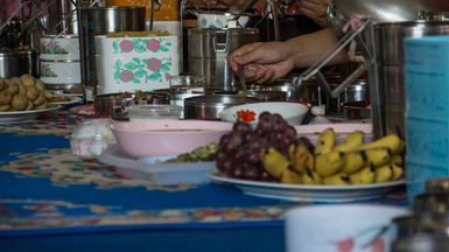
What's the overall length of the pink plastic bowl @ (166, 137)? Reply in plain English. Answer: Somewhere around 0.17m.
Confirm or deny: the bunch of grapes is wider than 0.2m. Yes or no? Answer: No.
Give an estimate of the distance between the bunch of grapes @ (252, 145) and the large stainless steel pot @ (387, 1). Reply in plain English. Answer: I get 0.58m.
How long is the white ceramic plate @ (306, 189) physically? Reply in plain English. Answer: I make the white ceramic plate @ (306, 189) about 0.26m.
